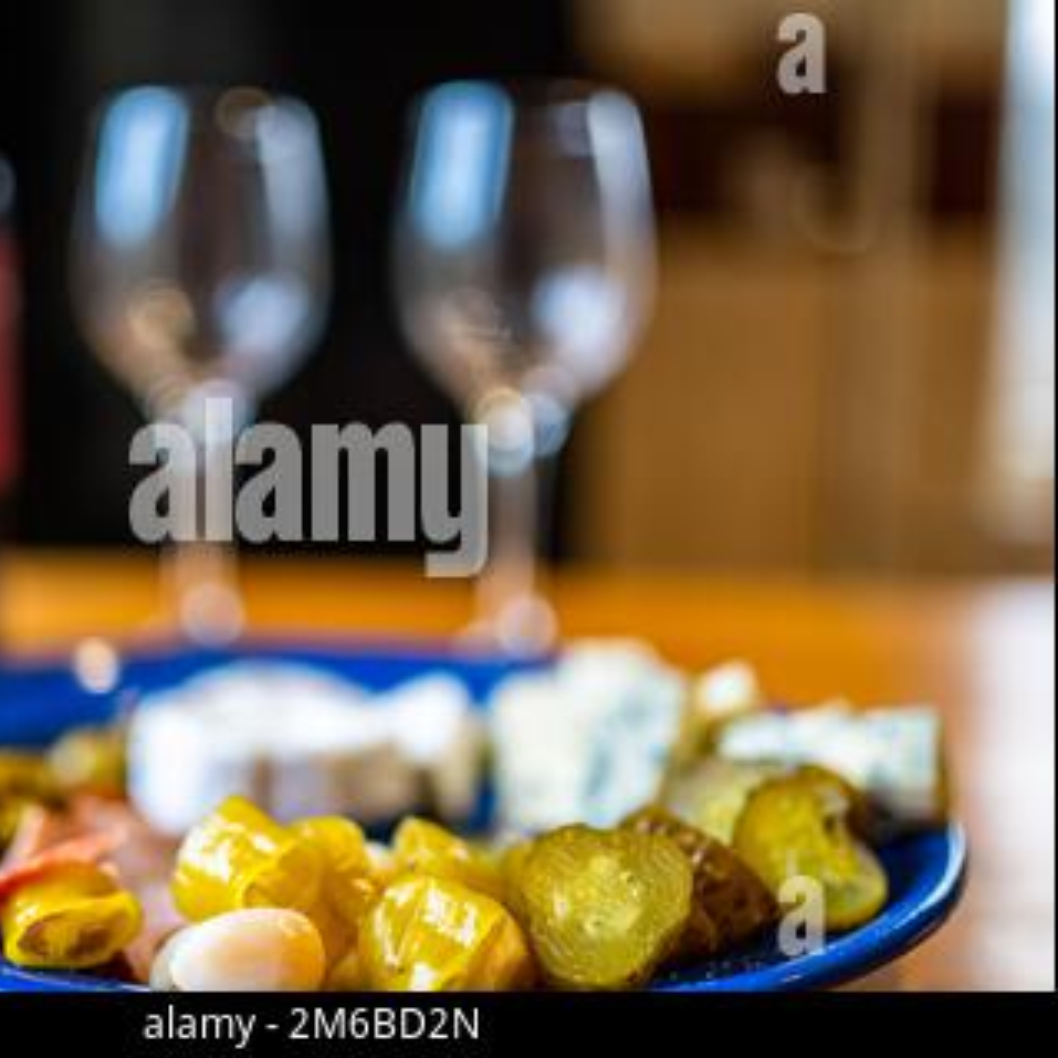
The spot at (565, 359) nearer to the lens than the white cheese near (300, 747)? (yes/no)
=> No
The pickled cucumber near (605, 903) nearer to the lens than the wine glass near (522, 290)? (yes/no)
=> Yes
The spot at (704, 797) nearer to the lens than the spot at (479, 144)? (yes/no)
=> Yes
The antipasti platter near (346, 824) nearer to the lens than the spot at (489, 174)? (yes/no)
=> Yes
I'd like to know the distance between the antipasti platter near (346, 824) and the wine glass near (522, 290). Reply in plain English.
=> Measured point to point, the antipasti platter near (346, 824) and the wine glass near (522, 290) are 39.9 centimetres apart.
